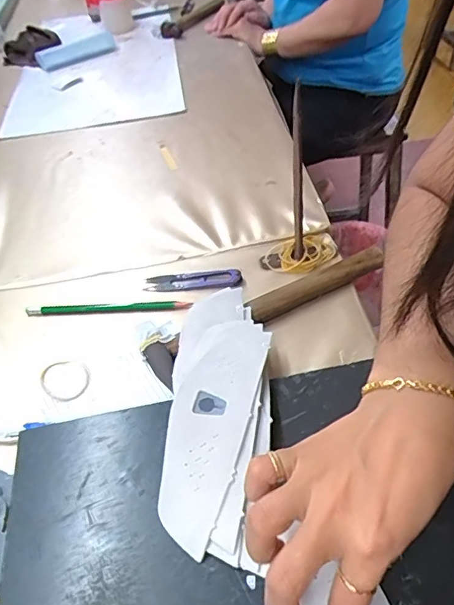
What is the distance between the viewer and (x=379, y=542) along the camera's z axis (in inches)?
9.15

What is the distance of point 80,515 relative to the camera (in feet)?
1.08

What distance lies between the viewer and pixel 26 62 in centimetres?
97.0

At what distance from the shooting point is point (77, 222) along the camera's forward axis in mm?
605

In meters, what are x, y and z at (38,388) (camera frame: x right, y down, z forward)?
(-0.167, 0.076, 0.433)

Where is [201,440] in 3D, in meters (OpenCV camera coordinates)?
(-0.018, 0.095, 0.335)

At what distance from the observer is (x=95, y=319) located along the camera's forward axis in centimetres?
48.9

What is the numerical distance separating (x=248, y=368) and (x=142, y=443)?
9.8 cm

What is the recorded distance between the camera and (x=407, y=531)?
9.32 inches

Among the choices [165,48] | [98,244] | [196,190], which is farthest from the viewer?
[165,48]

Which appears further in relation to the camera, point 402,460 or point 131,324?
point 131,324

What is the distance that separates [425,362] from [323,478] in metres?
0.09

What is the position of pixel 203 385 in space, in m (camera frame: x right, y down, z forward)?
(-0.017, 0.061, 0.359)

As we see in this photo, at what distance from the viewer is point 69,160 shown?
709 millimetres

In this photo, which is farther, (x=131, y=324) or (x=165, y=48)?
(x=165, y=48)

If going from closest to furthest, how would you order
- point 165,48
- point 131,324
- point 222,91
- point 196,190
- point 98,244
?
point 131,324
point 98,244
point 196,190
point 222,91
point 165,48

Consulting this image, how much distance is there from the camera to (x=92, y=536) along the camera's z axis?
1.050 feet

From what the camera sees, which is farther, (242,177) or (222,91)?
(222,91)

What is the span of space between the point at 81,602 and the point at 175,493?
0.274 feet

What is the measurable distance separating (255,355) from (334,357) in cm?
8.1

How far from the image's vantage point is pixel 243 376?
368 millimetres

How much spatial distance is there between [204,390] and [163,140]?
0.49 m

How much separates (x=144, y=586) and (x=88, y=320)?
0.866 feet
